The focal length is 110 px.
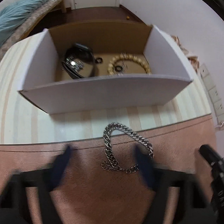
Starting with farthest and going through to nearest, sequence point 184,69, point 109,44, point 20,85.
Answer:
point 109,44
point 184,69
point 20,85

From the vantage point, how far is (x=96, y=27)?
0.12 meters

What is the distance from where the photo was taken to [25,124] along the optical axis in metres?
0.12

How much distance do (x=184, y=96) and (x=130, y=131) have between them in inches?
5.03

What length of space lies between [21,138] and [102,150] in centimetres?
12.2

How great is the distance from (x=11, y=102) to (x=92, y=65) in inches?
6.39

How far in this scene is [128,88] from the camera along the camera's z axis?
97 millimetres

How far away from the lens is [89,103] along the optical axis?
11.8 centimetres

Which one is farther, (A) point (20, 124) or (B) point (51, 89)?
(A) point (20, 124)

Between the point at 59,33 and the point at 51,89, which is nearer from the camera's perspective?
the point at 51,89

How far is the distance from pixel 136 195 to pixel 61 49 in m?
0.25

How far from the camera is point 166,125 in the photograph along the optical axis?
0.472 feet

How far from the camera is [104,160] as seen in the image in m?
0.12

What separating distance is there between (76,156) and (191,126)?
18.5 centimetres

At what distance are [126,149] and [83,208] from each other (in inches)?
3.91

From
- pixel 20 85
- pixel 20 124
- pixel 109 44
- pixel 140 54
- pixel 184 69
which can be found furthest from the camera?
pixel 140 54

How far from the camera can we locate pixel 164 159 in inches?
5.00

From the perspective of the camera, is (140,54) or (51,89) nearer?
(51,89)

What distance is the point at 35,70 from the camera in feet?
0.31

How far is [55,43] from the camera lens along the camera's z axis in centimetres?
13.0

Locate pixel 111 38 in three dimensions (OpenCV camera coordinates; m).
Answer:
(0.002, -0.119, 0.146)

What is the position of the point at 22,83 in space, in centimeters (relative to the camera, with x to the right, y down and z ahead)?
(-8.2, -2.8, 7.1)

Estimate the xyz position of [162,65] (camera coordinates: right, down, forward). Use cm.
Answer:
(7.8, -7.1, 13.9)
